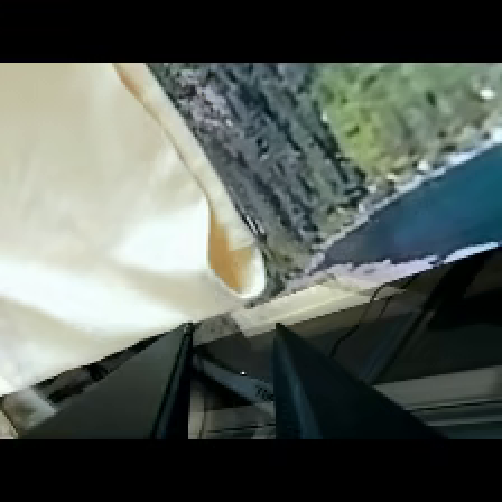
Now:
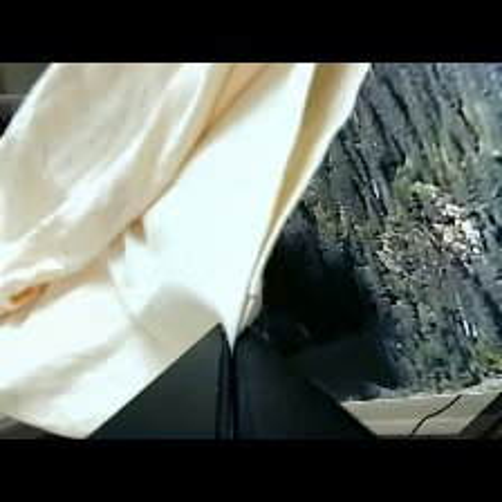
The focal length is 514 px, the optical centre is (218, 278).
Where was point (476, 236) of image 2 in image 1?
[221, 106]
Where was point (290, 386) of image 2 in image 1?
on the gripper
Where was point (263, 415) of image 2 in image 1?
on the gripper
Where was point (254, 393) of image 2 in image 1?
on the gripper
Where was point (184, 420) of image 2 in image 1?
on the gripper
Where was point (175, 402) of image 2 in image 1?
on the gripper
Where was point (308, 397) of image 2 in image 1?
on the gripper
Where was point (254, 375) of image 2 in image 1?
on the gripper
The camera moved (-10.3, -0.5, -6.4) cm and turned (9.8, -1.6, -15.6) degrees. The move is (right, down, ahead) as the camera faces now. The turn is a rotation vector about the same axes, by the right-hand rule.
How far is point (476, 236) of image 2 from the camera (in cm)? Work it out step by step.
Match in image 1: (221, 106)
Lens distortion: small
Without the rotation = (221, 106) rotated by (-9.8, 1.6, 15.6) degrees = (268, 207)
Shift in x = 268 - 476 = -208 px
Pixels from centre = 268 - 218 = 50 px
Depth = (focal length * move right - pixels from centre * move ahead) / shift = (514 * (-10.3) - 50 * (-6.4)) / (-208) = (-5294.2 - (-320)) / (-208) = -4974.2 / (-208) = 23.9 cm
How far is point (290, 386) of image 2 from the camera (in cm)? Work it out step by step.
Match in image 1: it moves with the camera, so can't triangulate
Estimated depth ≈ 11.9 cm
